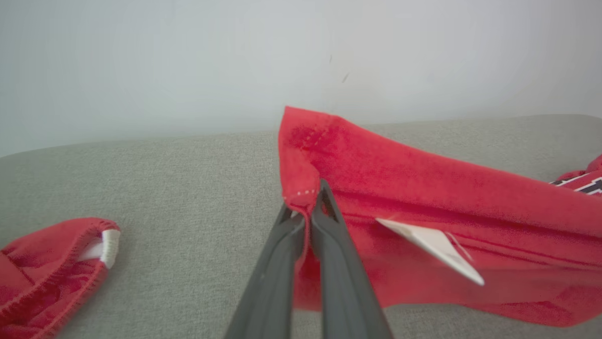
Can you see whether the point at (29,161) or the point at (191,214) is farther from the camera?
the point at (29,161)
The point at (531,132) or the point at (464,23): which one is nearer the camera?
The point at (531,132) is closer.
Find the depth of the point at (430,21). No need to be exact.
Looks like 40 cm.
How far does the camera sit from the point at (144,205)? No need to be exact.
It's about 22 cm away.
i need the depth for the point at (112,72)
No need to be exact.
It's roughly 37 cm from the lens.
